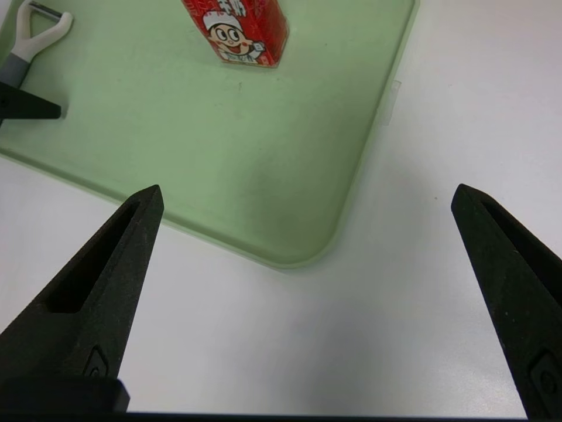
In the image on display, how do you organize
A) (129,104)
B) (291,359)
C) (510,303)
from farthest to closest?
(129,104) > (291,359) > (510,303)

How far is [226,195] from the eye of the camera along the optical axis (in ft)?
0.91

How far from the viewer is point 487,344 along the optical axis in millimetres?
210

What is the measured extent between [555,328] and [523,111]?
0.20 m

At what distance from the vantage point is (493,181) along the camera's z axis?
22.5cm

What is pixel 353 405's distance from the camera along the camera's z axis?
22.5cm

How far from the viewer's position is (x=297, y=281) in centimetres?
24.9

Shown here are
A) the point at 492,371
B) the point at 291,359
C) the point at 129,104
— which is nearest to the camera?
the point at 492,371

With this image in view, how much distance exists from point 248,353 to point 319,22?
23.9 cm

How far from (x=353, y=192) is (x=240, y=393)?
150 millimetres

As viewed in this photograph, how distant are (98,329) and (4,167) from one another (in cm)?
36.6

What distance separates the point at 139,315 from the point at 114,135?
15.1 cm

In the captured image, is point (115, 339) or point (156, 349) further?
point (156, 349)

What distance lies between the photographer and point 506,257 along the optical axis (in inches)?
3.43

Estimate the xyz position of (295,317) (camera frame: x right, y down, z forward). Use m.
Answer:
(0.009, 0.069, 0.245)

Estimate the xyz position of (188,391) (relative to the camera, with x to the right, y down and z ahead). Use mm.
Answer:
(-64, 124, 258)

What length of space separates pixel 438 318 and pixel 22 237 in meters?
0.34

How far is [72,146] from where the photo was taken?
33.1 cm

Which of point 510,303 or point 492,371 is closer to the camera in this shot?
point 510,303

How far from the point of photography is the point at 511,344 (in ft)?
0.27

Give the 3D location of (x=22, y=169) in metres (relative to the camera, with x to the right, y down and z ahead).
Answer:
(-0.241, -0.039, 0.347)

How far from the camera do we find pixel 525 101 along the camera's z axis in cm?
22.8

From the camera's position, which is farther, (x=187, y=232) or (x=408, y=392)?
(x=187, y=232)
